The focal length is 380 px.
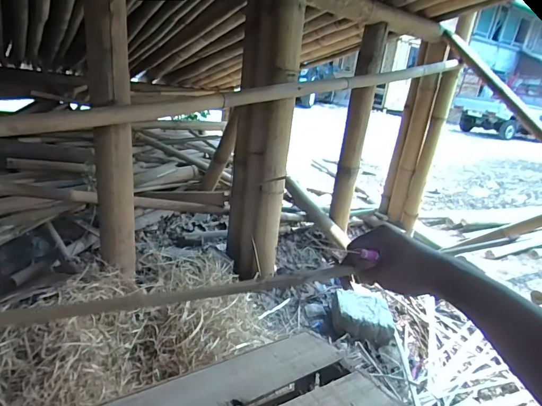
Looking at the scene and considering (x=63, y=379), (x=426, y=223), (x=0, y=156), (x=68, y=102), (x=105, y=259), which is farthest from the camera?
(x=426, y=223)

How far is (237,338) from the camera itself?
1.034 m

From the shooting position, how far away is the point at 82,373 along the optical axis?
83.4 centimetres

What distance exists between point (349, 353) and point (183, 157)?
4.230ft

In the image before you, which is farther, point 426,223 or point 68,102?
point 426,223

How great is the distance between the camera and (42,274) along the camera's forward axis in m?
1.236

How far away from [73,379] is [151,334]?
23.7 cm

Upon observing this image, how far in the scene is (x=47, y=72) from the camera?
243.7cm

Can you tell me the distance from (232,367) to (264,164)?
865 mm

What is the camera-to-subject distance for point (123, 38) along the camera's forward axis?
0.991 meters

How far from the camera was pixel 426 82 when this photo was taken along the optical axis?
1.908 meters

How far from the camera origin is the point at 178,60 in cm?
242.5

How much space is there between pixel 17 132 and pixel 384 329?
46.25 inches

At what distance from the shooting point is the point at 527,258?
6.877ft

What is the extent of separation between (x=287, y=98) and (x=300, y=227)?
1.030m

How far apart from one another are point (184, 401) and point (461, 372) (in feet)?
3.501

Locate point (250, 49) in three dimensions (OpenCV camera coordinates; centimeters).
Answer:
(-7.4, -54.6, 135.4)

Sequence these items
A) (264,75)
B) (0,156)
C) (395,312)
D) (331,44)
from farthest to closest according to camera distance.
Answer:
(331,44) → (0,156) → (395,312) → (264,75)

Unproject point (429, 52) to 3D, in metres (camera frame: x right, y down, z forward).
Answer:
(0.788, -0.746, 1.889)

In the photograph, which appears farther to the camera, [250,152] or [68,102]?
[68,102]

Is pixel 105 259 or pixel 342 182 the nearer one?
pixel 105 259

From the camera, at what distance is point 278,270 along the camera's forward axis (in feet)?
5.235

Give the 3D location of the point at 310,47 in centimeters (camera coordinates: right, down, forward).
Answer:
(22.0, -86.4, 212.1)
